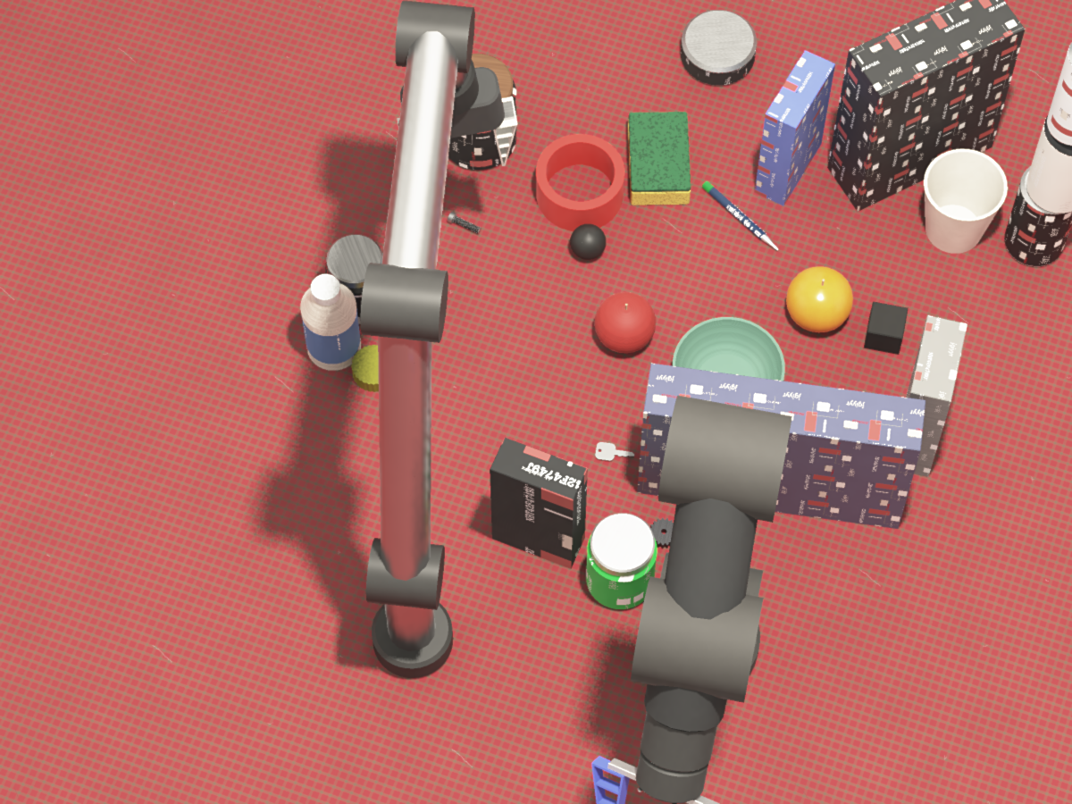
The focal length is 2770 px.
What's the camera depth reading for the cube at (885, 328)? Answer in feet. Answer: About 9.7ft.
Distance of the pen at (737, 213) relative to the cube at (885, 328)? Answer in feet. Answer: About 0.7ft.
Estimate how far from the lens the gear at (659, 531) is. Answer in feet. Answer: About 9.4ft.
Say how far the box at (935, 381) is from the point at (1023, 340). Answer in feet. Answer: About 0.9ft.
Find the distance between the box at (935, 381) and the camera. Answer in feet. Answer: About 9.1ft.
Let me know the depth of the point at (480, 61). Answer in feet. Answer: About 9.9ft.
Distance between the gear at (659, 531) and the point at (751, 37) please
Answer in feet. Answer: About 2.0ft.
